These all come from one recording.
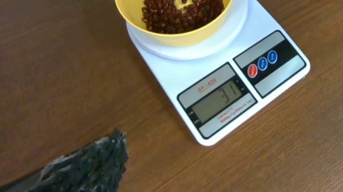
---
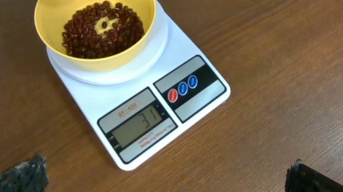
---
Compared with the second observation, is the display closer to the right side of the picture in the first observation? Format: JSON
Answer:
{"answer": "yes"}
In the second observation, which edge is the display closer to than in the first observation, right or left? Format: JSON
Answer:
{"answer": "left"}
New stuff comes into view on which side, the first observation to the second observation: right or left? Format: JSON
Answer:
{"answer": "right"}
